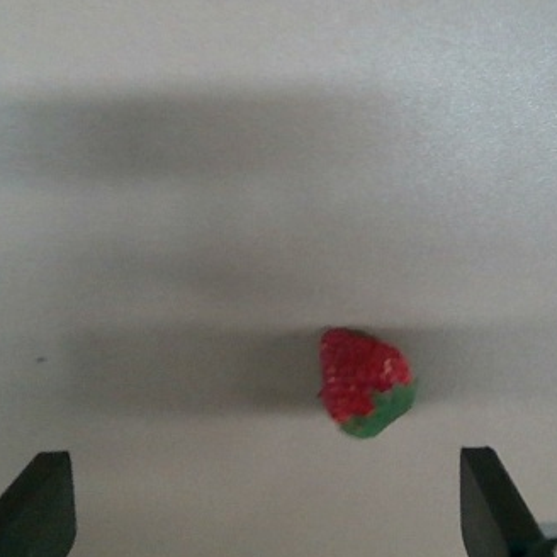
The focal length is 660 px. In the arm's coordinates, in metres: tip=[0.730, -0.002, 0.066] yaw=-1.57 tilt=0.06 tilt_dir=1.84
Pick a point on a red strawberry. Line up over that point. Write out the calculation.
Red strawberry: pixel (369, 384)
Spot straight below the gripper: (290, 357)
Error right in the picture ≈ 0.027 m
Error up in the picture ≈ 0.000 m
Picture right, in the arm's axes = (cos(yaw), sin(yaw)) = (cos(-1.57), sin(-1.57)) = (0.001, -1.000)
Picture up, in the arm's axes = (-sin(yaw), cos(yaw)) = (1.000, 0.001)
Move = error right · picture right + error up · picture up = 0.027 · (0.001, -1.000) + 0.000 · (1.000, 0.001) = (0.000, -0.027) m
Target = tip + move = (0.730, -0.002) + (0.000, -0.027) = (0.730, -0.029) m
Distance to move = √(0.000² + (-0.027)²) = 0.027 m
Lined up before moving (within 0.02 m)? 0.027 ≥ 0.02, so no
